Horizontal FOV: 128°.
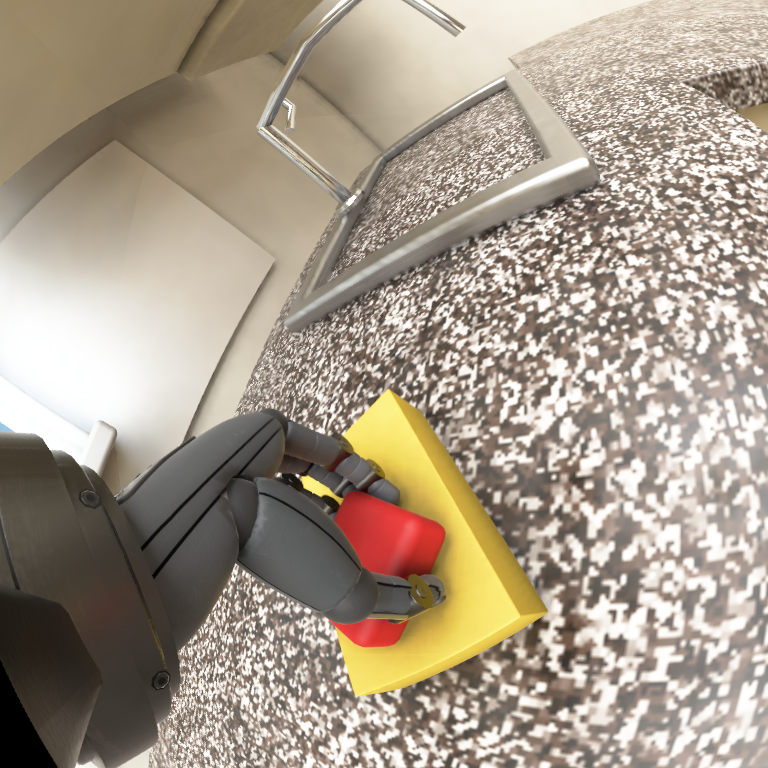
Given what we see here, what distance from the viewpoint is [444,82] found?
1.09 m

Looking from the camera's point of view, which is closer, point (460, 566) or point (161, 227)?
point (460, 566)

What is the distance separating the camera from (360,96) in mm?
1212

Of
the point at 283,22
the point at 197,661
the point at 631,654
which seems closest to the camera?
the point at 631,654

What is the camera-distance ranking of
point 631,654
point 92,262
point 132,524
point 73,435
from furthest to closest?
point 92,262
point 73,435
point 631,654
point 132,524

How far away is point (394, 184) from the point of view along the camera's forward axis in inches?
23.01

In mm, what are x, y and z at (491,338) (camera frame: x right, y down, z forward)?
(72, -31, 222)

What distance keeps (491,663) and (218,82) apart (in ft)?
5.11

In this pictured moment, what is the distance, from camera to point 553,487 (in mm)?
144

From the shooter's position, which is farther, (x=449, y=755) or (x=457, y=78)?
(x=457, y=78)

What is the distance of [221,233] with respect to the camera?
75.9 cm

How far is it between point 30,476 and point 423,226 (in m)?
0.35

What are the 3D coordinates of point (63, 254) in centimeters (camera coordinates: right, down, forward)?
(-66.5, -26.9, 45.7)

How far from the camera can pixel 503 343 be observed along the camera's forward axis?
0.696 feet

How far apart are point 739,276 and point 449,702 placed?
263 millimetres

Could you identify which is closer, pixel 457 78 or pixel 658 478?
pixel 658 478

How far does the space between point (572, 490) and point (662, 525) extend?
1.84 inches

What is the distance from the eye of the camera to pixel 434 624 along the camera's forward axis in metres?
0.11

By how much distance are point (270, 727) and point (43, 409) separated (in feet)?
1.85

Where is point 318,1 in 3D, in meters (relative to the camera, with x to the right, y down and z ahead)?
(-0.195, -1.141, 0.551)

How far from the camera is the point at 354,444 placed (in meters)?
0.21

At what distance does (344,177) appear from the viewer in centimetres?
120.4

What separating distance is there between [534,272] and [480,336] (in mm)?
63
